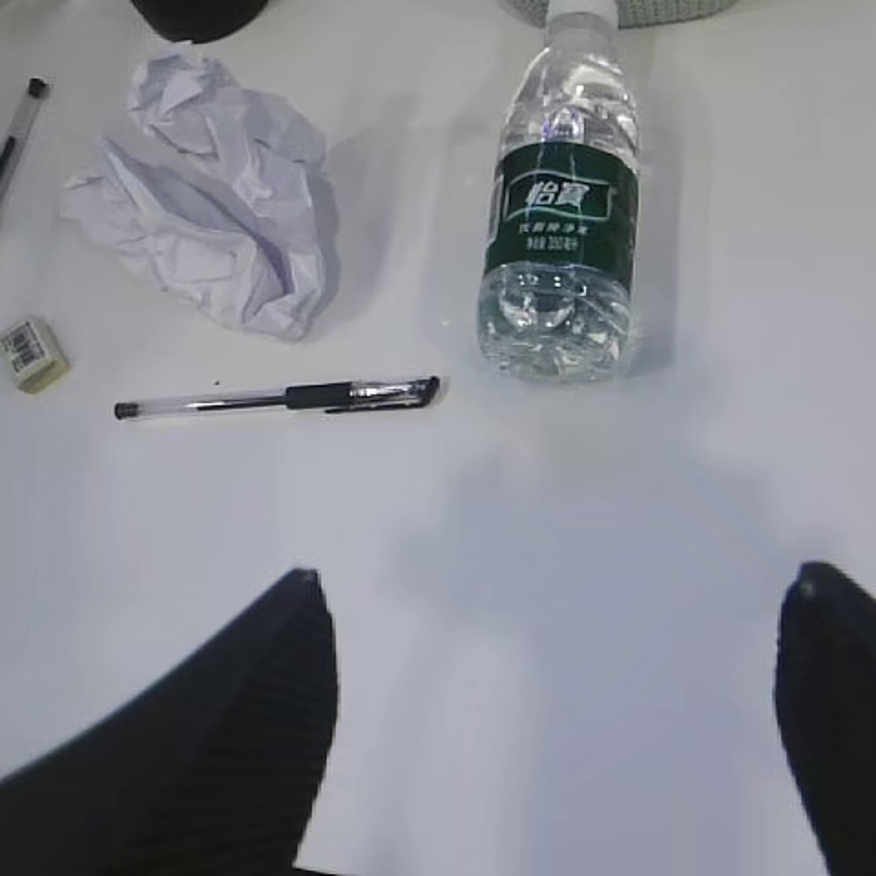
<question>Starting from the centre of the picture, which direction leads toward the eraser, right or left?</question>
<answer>left</answer>
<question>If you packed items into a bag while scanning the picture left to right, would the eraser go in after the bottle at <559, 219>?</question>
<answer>no</answer>
